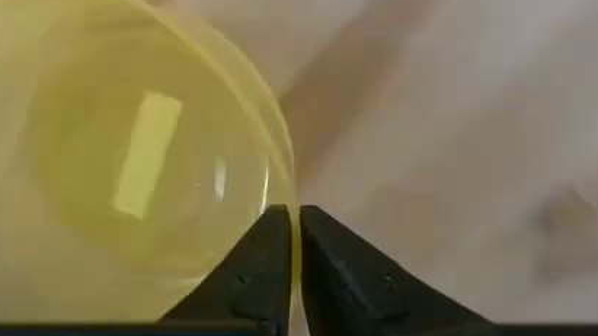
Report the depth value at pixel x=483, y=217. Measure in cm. around 18.1 centimetres
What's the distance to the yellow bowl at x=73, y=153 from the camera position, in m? around 0.147 metres
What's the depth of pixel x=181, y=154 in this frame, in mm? around 151 millimetres
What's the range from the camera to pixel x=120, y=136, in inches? around 5.8 inches
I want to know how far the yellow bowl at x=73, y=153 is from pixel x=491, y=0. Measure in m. around 0.141 metres
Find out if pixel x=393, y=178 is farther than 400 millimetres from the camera nope
